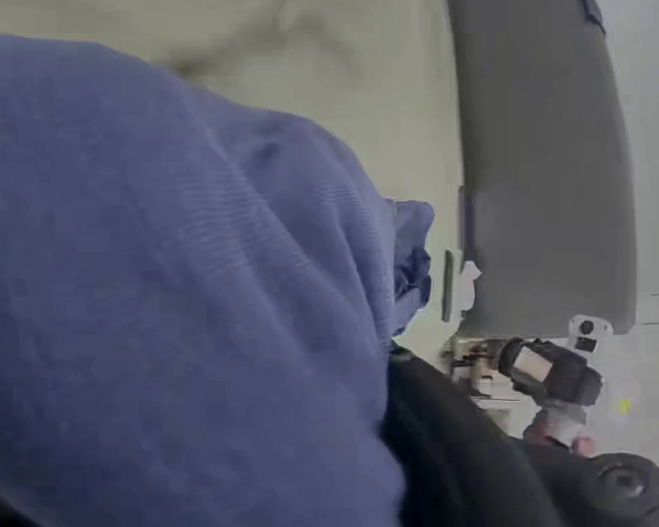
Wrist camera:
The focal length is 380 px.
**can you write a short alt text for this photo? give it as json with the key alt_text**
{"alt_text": "a close-up of blue fabric beside a black gripper, with a pale surface and a grey panel behind"}

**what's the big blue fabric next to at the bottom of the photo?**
the blue fabric is next to a black object that looks like part of the gripper.

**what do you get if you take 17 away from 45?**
taking 17 away from 45 gives you 28.

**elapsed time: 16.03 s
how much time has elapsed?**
the elapsed time is 16.03 s.

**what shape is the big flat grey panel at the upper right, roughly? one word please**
rectangular

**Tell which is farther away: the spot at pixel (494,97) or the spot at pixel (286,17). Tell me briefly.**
I think the spot at pixel (494,97).

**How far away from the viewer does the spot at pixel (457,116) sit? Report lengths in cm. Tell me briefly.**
Close to 100.9 cm.

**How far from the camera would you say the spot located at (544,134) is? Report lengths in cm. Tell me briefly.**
92.4 cm.

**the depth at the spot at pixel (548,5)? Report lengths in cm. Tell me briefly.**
Approximately 87.8 cm.

